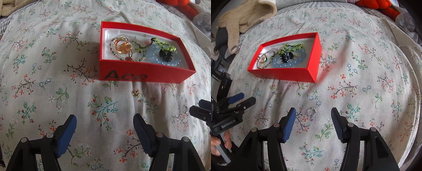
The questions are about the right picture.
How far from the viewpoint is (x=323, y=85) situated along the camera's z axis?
16.0cm

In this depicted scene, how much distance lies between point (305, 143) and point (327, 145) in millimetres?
42

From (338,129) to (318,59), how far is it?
141mm

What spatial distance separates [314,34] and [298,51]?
50 mm

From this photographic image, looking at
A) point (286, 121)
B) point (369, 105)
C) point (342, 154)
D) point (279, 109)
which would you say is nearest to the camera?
point (286, 121)

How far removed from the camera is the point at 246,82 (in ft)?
0.701

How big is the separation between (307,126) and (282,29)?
1.437ft

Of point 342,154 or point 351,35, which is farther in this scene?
point 351,35

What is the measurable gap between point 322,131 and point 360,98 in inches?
3.83

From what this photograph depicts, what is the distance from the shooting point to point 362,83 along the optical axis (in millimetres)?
150

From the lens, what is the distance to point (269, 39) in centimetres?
27.4

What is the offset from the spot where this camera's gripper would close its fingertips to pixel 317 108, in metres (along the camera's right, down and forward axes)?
(0.004, 0.001, 0.022)

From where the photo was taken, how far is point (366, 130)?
66 mm

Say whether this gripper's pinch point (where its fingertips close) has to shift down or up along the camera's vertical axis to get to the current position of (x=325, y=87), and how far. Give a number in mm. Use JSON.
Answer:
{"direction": "up", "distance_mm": 39}

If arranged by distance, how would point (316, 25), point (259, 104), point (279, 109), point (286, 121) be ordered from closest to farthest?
1. point (286, 121)
2. point (279, 109)
3. point (259, 104)
4. point (316, 25)

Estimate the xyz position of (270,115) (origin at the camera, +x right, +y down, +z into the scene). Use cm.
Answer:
(-10.6, 6.4, 16.7)

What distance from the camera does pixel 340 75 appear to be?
15.9cm

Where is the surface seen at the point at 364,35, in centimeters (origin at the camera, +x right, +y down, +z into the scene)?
(16.7, -17.6, 18.3)

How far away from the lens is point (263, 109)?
0.176m

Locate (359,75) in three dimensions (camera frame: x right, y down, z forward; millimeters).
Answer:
(99, -29, 156)

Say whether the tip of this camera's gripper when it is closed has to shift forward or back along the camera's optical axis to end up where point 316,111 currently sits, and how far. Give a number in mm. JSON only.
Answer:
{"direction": "forward", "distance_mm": 20}

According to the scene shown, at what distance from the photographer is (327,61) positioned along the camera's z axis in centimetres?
18.1

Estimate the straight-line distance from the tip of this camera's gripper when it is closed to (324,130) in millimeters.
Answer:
44

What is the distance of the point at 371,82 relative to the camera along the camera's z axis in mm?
145

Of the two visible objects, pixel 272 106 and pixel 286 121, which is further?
pixel 272 106

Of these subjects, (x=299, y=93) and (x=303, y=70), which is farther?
(x=299, y=93)

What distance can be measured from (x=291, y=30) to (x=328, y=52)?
212 mm
